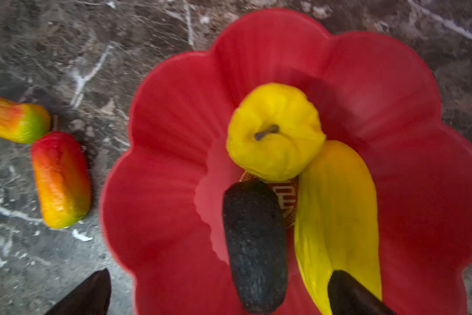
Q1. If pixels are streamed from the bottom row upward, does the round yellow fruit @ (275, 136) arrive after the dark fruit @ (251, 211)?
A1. yes

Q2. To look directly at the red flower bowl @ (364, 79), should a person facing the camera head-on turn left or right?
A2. left

